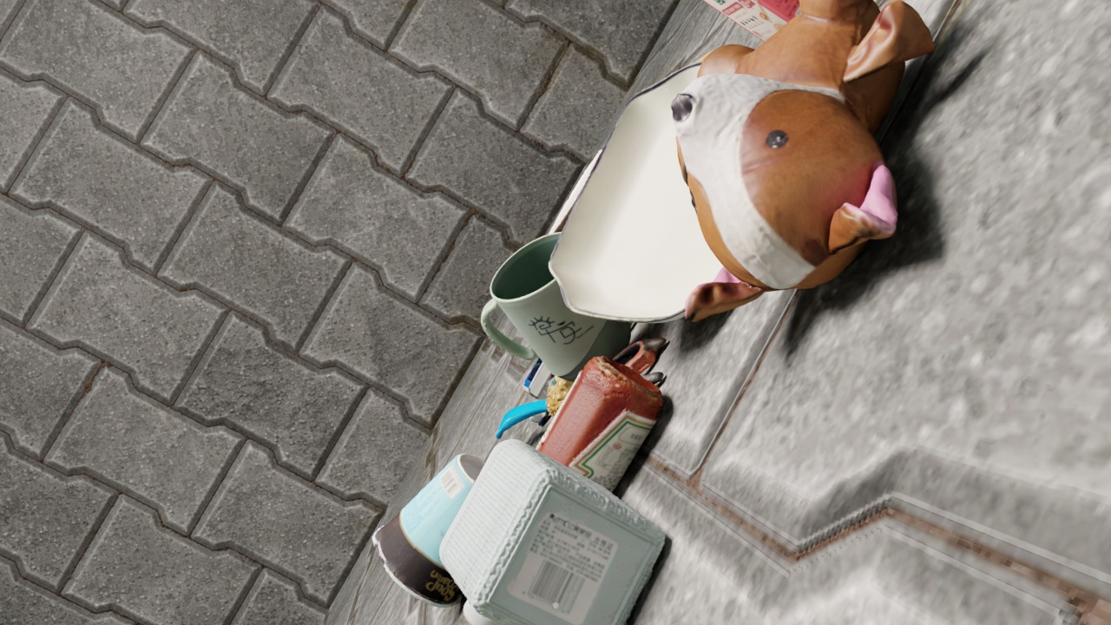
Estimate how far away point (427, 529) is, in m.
0.739
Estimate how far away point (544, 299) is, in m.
0.628
